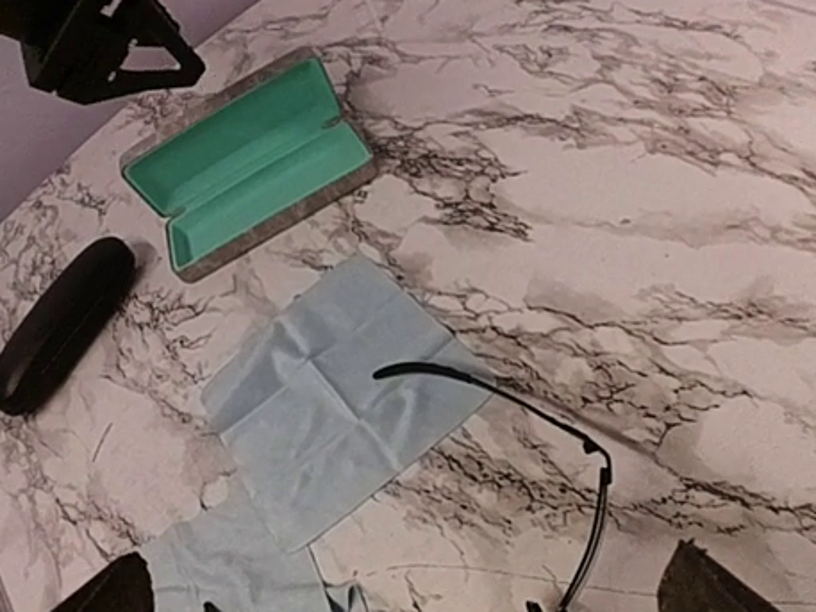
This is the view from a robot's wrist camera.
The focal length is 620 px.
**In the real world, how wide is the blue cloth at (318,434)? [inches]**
About 5.3 in.

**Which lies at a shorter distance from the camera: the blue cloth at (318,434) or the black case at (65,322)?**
The blue cloth.

